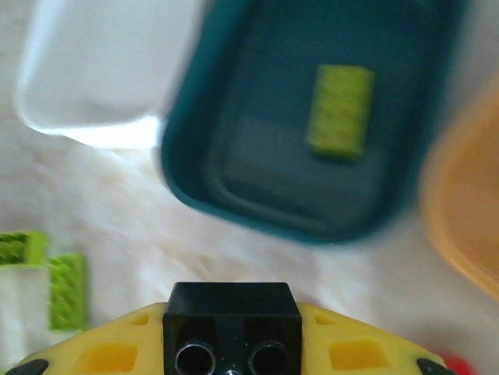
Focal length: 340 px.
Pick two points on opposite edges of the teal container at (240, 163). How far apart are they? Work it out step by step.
Real span ≈ 15.9 cm
Edges: (193, 60), (433, 123)
Apparent span = sqrt((433 - 193)^2 + (123 - 60)^2) = 248 px
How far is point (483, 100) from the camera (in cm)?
18.0
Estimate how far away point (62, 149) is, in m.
0.349
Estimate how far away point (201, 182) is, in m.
0.276
